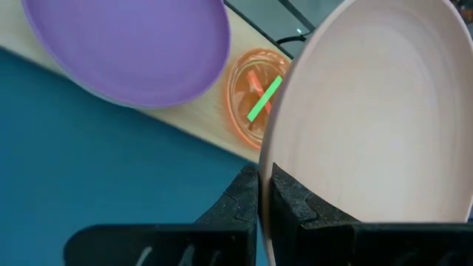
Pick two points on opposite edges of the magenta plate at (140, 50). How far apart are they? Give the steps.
Actual span ≈ 17.2 cm
Edge pixels: (49, 53), (228, 53)
Span in the image = 228 - 49 = 179 px
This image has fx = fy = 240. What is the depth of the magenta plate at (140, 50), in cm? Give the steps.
Depth = focal length * actual span / span in the image = 240 * 17.2 / 179 = 23.1 cm
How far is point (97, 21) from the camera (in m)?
0.222
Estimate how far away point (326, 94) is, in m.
0.129
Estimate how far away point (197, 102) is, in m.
0.313
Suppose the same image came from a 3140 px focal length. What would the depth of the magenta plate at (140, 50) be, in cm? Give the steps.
Depth = focal length * actual span / span in the image = 3140 * 17.2 / 179 = 301.7 cm
